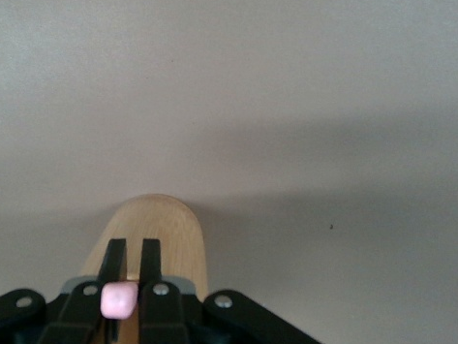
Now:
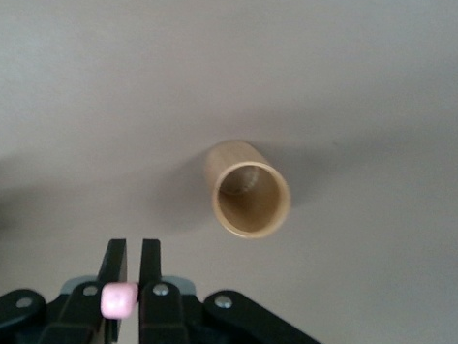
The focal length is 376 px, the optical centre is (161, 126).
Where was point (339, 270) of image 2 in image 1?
out of view
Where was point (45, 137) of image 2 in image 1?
out of view
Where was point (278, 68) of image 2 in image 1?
[251, 88]
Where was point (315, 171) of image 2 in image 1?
[291, 268]
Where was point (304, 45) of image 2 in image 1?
[301, 55]
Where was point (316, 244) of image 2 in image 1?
out of view
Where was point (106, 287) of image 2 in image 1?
on the gripper
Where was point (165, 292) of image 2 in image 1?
on the gripper
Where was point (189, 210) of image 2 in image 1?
hidden
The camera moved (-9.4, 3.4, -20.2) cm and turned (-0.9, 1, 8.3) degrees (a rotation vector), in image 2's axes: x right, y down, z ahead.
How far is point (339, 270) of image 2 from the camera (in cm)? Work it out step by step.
Same point in image 1: out of view, so can't triangulate
Estimated depth ≈ 53.0 cm
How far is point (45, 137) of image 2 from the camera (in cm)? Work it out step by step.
Same point in image 1: out of view, so can't triangulate
Estimated depth ≈ 51.0 cm
